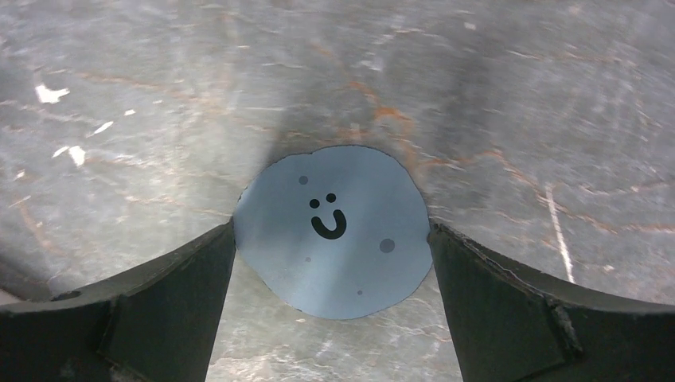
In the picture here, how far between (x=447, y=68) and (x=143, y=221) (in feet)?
0.474

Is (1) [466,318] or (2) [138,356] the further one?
(1) [466,318]

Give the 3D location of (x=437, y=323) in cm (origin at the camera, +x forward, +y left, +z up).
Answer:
(17.0, -5.0, -6.5)

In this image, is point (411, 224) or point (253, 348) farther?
point (253, 348)

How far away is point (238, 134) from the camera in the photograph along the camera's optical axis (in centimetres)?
14.1

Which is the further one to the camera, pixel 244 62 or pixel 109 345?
pixel 244 62

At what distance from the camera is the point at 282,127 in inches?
5.54

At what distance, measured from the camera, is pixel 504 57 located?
13.4 cm

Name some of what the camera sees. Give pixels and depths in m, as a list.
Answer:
- grey-blue smiley coaster [351,271]: 0.158 m

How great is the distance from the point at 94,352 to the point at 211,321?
0.195 feet

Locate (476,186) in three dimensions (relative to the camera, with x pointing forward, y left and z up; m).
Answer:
(0.149, -0.061, 0.002)

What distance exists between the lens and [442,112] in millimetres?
140

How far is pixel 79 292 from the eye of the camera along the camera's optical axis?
3.04 inches

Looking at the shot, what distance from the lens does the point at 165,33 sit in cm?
13.0

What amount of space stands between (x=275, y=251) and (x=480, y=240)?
0.094 m

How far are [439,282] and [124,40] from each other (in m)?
0.155

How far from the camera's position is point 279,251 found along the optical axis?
0.155 metres

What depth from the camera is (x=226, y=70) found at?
0.439ft
